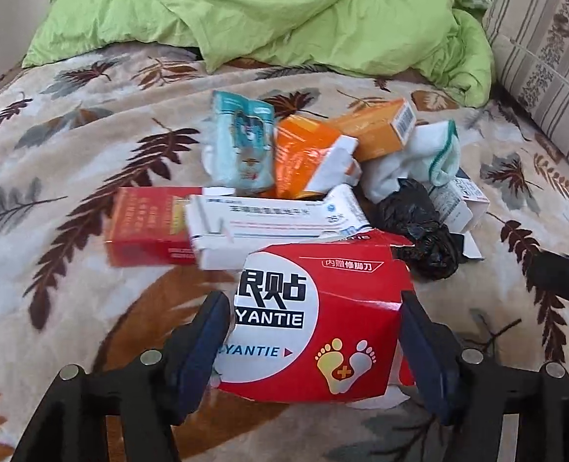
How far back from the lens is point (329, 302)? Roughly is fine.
10 centimeters.

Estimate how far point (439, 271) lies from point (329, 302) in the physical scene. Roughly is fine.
13 centimeters.

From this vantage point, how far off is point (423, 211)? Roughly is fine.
20 centimeters.

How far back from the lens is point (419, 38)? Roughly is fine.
50 centimeters.

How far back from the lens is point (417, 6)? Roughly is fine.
49 centimeters.

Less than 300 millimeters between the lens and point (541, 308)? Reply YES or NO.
YES.

